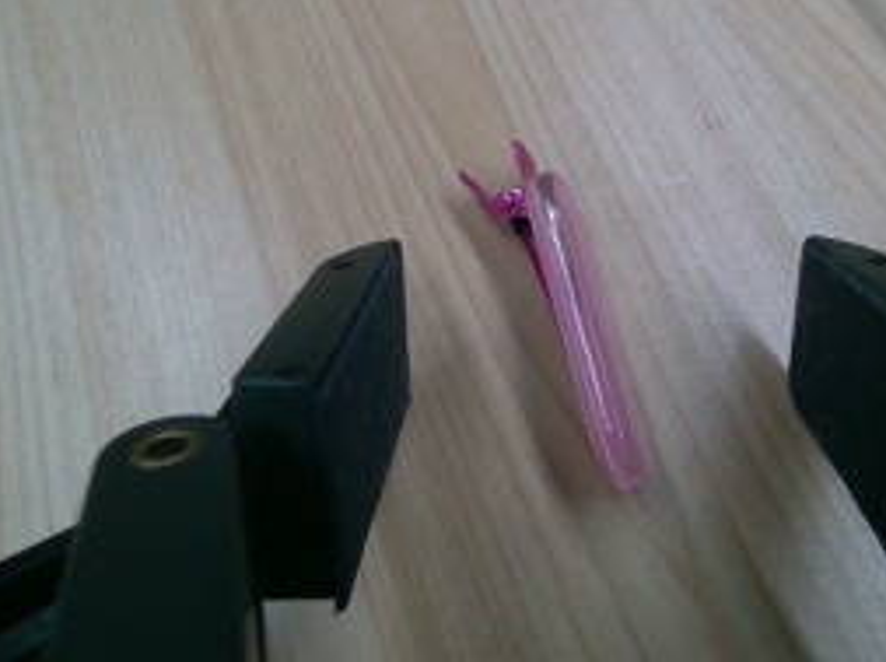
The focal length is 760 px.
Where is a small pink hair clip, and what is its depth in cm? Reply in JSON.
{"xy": [537, 208], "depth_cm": 11.7}
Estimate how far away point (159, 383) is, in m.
0.108
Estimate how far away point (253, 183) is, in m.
0.123
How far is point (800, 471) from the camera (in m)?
0.103
